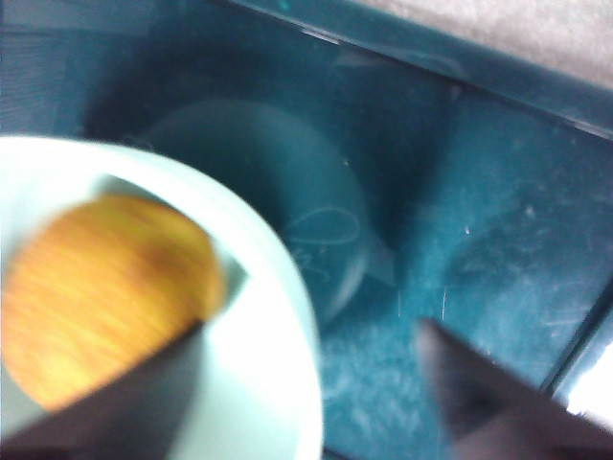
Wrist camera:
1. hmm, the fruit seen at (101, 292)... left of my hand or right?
left
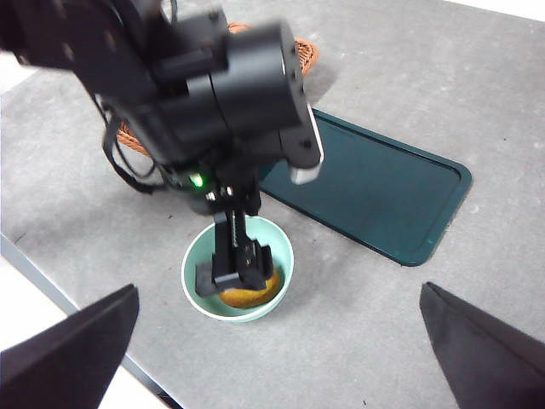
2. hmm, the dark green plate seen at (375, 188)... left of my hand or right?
right
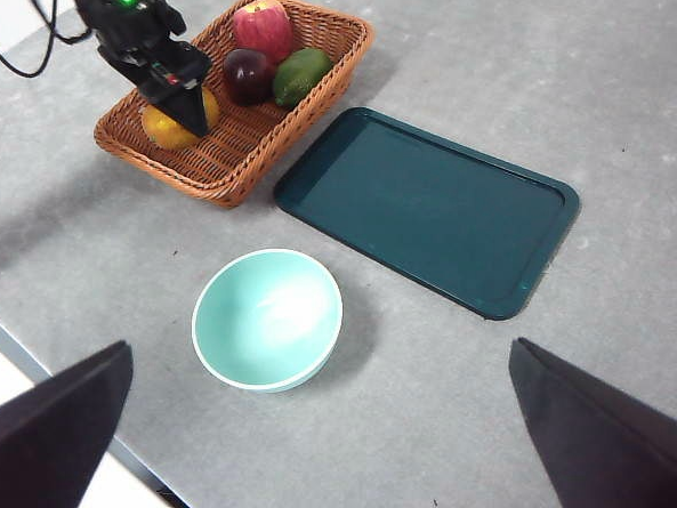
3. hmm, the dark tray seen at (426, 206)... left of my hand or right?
right
